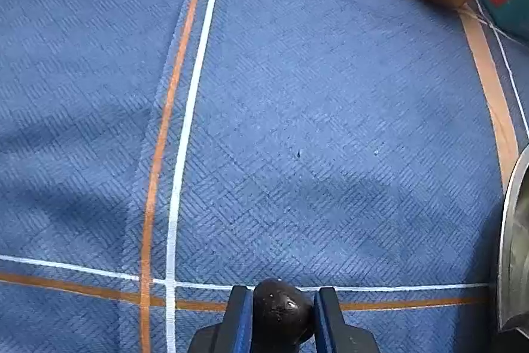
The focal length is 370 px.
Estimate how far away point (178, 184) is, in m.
0.146
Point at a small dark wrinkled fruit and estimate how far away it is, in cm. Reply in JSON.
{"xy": [280, 308], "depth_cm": 12.1}
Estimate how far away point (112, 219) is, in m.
0.133
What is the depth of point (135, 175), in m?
0.142
